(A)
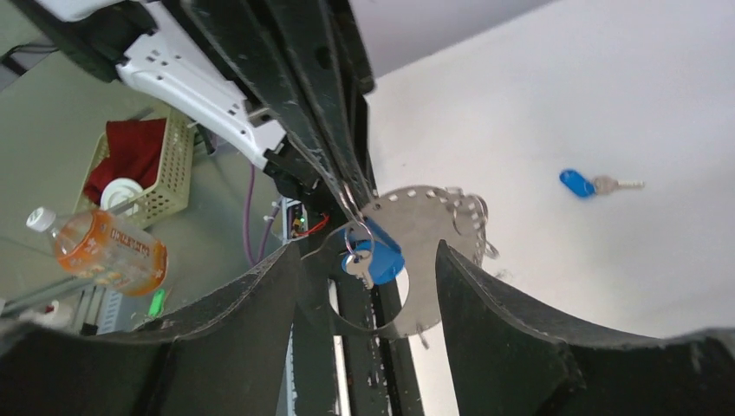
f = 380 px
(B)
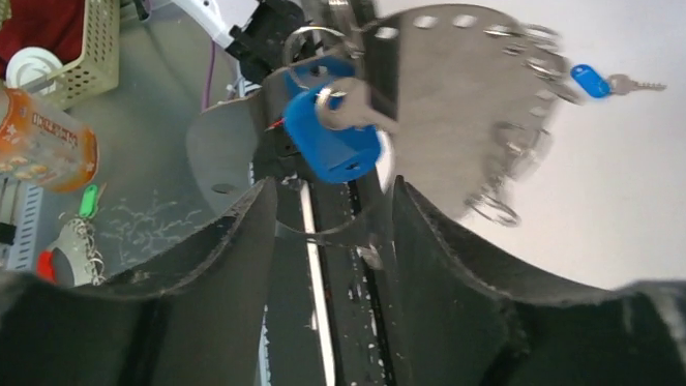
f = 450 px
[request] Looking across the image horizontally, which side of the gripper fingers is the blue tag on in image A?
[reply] right
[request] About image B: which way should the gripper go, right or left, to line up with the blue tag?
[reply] right
